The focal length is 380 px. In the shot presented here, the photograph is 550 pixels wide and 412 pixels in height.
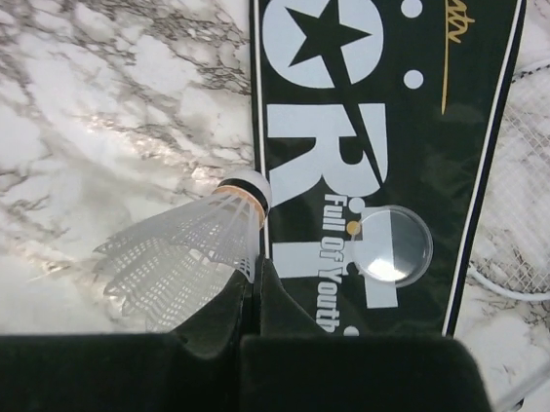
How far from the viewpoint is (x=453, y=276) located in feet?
1.021

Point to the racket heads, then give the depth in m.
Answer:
(543, 176), 0.355 m

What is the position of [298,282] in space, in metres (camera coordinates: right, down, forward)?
(0.020, 0.063, 0.312)

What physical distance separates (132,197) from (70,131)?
0.075 meters

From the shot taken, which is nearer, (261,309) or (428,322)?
(261,309)

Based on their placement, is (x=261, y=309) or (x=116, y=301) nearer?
(x=261, y=309)

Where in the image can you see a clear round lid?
[394,243]

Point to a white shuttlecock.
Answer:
(186,259)

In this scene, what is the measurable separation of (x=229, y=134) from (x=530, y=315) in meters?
0.320

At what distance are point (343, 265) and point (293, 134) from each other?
0.383ft

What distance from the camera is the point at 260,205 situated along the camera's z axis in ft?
0.534

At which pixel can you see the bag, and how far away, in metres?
(377, 108), 0.328 metres

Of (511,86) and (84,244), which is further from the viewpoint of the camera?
(511,86)

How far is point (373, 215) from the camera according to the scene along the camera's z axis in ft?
1.052

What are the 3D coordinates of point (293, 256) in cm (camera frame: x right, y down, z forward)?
(1.5, 4.2, 31.4)

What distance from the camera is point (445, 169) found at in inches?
12.63

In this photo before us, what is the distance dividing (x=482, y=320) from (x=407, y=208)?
0.132 m

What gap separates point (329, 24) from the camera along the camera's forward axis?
1.078 feet

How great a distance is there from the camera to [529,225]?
0.352m

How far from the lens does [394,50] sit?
13.00 inches

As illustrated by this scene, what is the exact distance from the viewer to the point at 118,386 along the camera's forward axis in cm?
3.1
